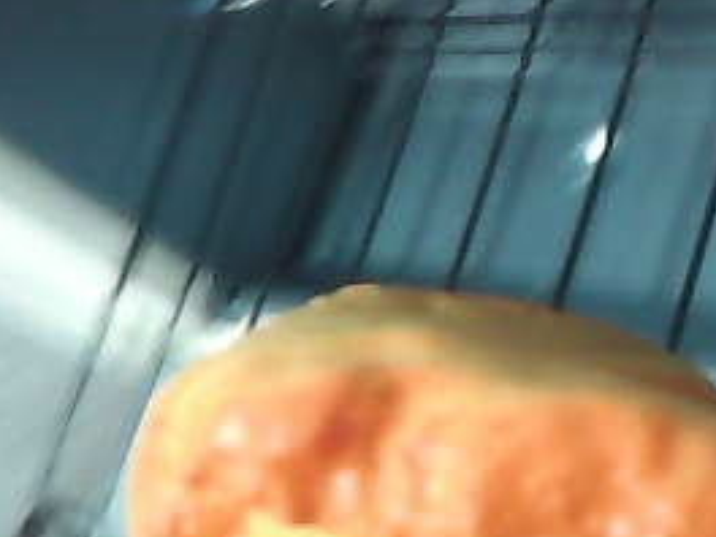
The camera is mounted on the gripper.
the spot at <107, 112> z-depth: 28.0 centimeters.
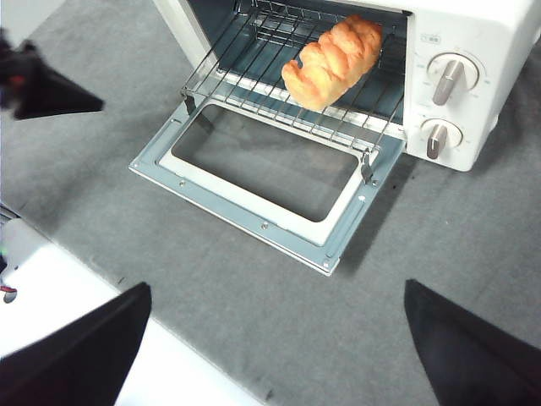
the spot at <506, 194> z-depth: 38.6 centimeters.
